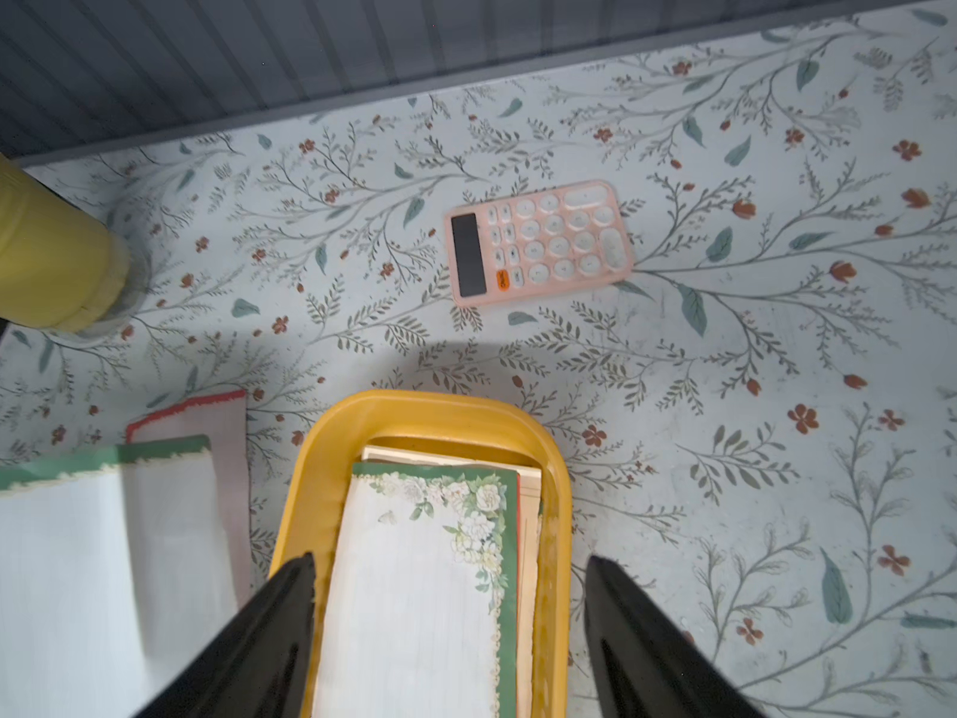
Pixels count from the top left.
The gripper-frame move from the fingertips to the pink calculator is 6.6 cm right, 1.7 cm up and 26.5 cm forward.
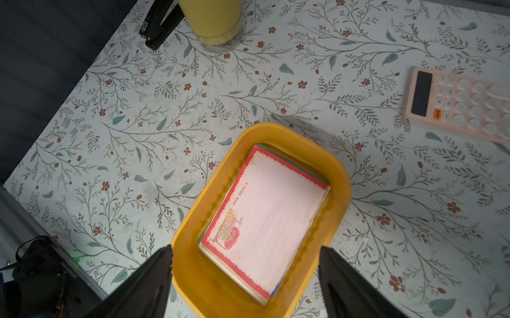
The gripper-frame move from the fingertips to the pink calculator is 29.4 cm right, 4.8 cm up and 23.0 cm forward.
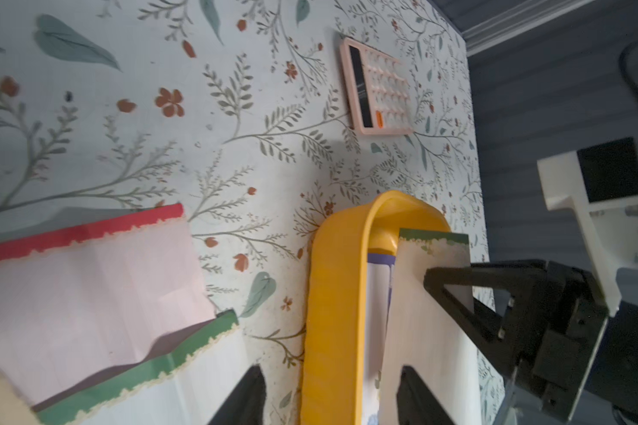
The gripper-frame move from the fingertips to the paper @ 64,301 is 11.5 cm left, 0.0 cm up and 3.4 cm forward.
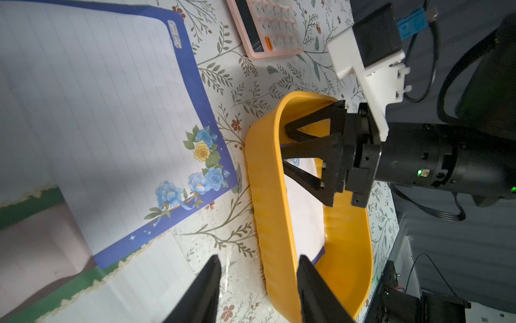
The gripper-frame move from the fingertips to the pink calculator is 1.1 cm right, 13.2 cm up and 22.0 cm forward.
